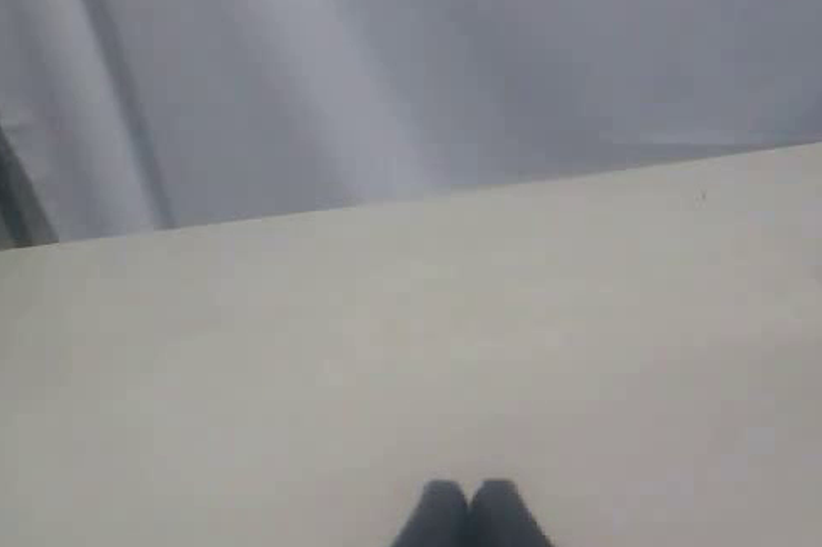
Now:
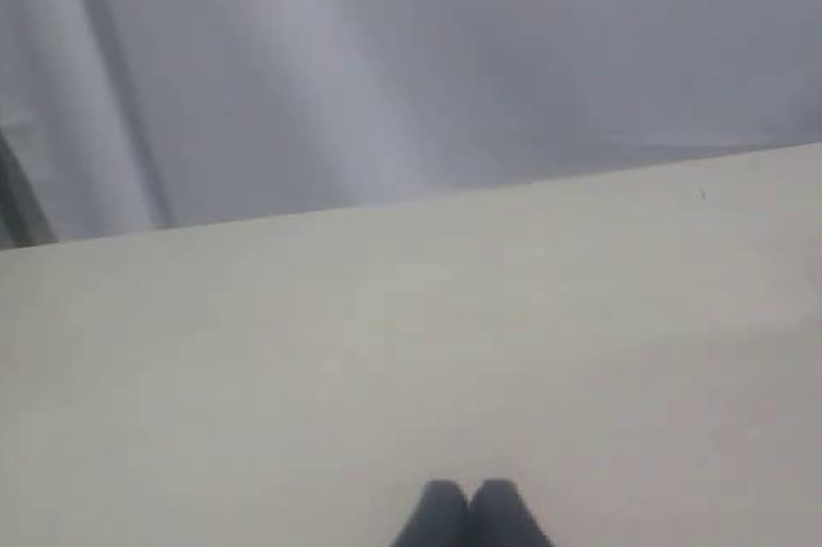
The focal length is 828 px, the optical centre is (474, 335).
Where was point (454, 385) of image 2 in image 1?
[455, 386]
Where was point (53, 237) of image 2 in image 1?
[53, 236]
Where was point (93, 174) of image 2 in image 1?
[94, 174]
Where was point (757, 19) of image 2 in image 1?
[758, 18]
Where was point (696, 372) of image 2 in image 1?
[696, 372]
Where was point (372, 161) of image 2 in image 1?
[372, 160]
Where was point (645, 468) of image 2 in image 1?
[646, 469]
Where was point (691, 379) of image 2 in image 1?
[691, 379]
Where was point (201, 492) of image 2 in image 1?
[201, 492]
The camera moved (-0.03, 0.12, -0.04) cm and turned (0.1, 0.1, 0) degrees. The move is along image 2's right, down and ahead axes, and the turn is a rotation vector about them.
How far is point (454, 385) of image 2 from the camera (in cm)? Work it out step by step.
Same point in image 1: (455, 386)
Lens distortion: small
Without the rotation = (455, 386) rotated by (-0.1, -0.1, 0) degrees = (454, 387)
Shift in y = 387 - 385 = 2 px, too small to triangulate
Depth ≈ 46.9 cm
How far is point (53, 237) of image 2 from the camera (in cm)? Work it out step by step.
Same point in image 1: (53, 236)
Lens distortion: small
Without the rotation = (53, 236) rotated by (-0.1, -0.1, 0) degrees = (51, 237)
Shift in x = 51 - 53 = -2 px, too small to triangulate
Depth ≈ 74.8 cm
